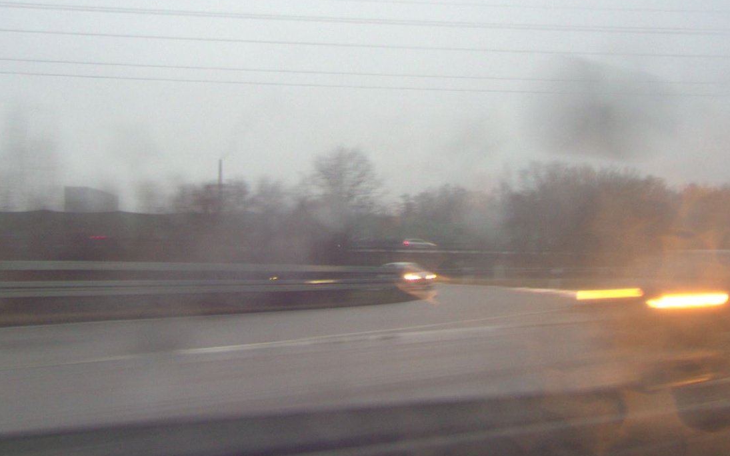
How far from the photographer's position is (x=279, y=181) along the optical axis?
2560 centimetres

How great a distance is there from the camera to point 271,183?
25.4m

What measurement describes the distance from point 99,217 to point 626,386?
16.3 metres

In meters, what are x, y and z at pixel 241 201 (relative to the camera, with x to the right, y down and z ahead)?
(-4.77, -0.98, 24.89)

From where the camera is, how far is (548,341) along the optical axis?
410 inches

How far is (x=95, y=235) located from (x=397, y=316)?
10238 mm

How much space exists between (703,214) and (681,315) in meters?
45.1

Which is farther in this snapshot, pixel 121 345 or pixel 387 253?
pixel 387 253

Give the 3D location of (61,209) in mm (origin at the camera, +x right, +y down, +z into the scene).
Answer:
(-9125, -536, 18736)

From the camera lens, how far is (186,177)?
34052 millimetres

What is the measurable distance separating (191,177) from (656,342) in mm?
26553

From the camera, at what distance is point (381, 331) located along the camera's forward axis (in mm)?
11041

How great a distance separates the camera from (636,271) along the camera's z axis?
1226 centimetres

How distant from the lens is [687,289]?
469 inches

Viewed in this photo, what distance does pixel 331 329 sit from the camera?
10727 millimetres

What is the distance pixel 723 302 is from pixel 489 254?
1782 inches

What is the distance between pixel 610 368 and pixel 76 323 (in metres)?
10.3

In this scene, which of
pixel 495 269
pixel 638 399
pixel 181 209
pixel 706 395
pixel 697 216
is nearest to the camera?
pixel 638 399

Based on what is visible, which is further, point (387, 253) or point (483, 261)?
point (483, 261)

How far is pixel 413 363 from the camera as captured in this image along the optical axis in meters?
8.18

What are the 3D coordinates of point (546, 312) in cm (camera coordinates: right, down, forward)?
(373, 170, 1431)

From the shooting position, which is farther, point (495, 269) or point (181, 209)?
point (495, 269)

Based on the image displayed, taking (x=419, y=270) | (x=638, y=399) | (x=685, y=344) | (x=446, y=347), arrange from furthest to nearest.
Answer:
(x=419, y=270) → (x=685, y=344) → (x=446, y=347) → (x=638, y=399)
